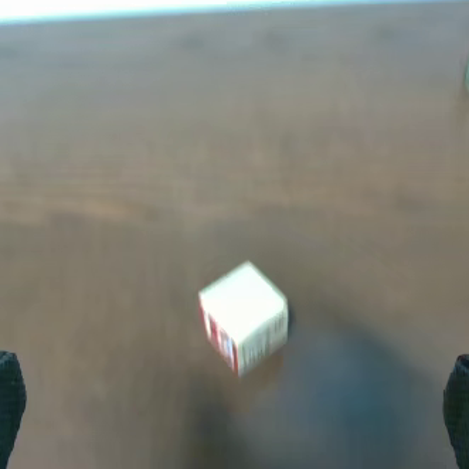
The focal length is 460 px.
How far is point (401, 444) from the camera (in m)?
0.19
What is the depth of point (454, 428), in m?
0.09
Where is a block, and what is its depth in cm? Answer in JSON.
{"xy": [241, 301], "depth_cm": 21.2}
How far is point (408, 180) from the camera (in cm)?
30.2
